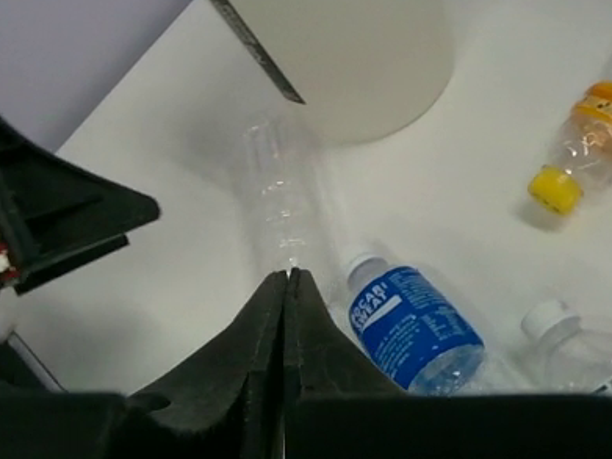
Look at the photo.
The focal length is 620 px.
[request] camera to the deep blue label @ (415, 328) distance pls
[reply] From the viewpoint of this photo, the deep blue label @ (415, 328) is 36.5 centimeters away.
[request] which of pixel (274, 342) and pixel (409, 68) does the camera see from farther away
[reply] As for pixel (274, 342) and pixel (409, 68), the farther away is pixel (409, 68).
[request] From the camera, how far is the narrow black label @ (251, 46)?
[reply] Along the camera's viewing axis, the narrow black label @ (251, 46) is 46.8 centimeters out.
[request] Tell me the distance from the viewpoint to pixel (25, 235).
[reply] The distance from the camera to pixel (25, 235) is 30.0 centimeters.
